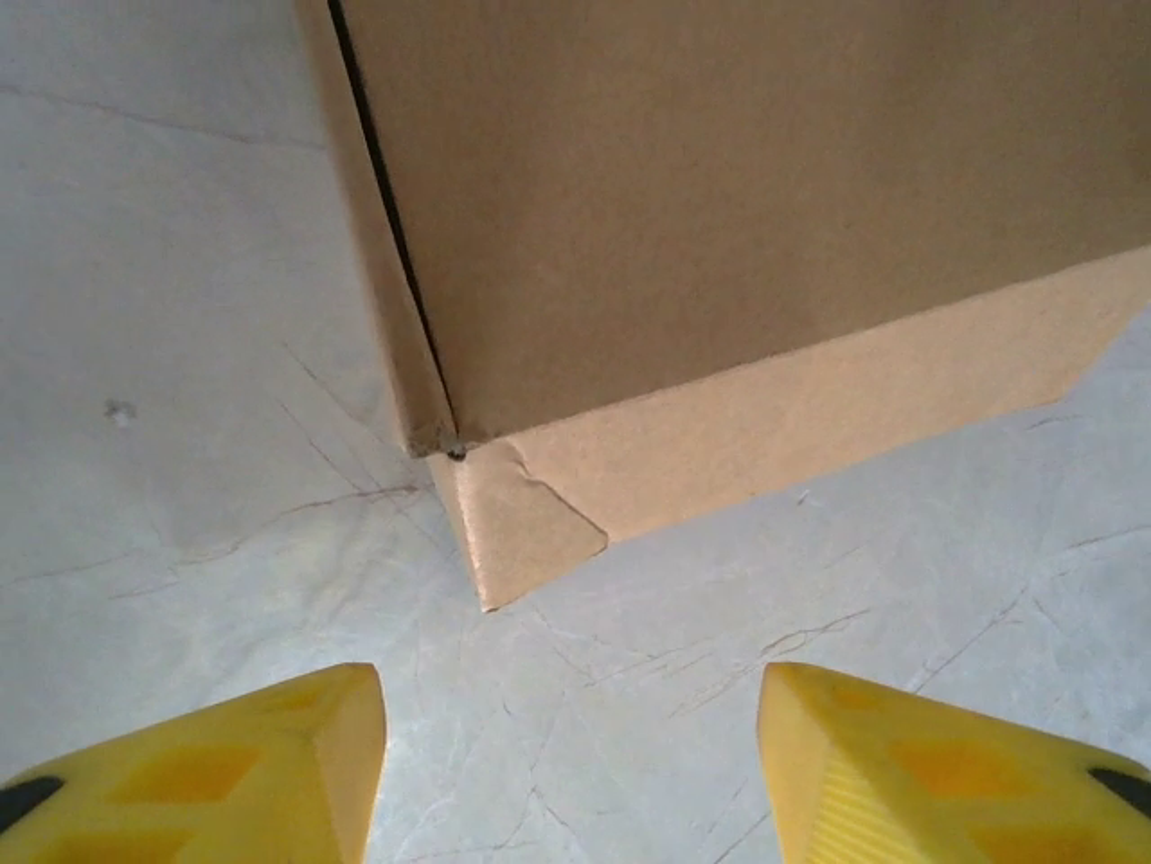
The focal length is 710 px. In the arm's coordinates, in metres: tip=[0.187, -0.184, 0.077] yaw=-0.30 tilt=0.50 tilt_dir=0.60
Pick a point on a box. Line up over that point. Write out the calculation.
Box: pixel (702, 256)
Going straight down, the gripper lands at: (477, 580)
Error right in the image ≈ 0.022 m
Error up in the image ≈ 0.060 m
Image right, in the arm's axes = (cos(yaw), sin(yaw)) = (cos(-0.30), sin(-0.30)) = (0.955, -0.296)
Image up, in the arm's axes = (-sin(yaw), cos(yaw)) = (0.296, 0.955)
Move = error right × image right + error up × image up = 0.022 × (0.955, -0.296) + 0.060 × (0.296, 0.955) = (0.039, 0.051) m
Goal = tip + move = (0.187, -0.184) + (0.039, 0.051) = (0.226, -0.133) m
Distance to move = √(0.039² + 0.051²) = 0.064 m
Lined up before moving (within 0.02 m)? 0.064 ≥ 0.02, so no
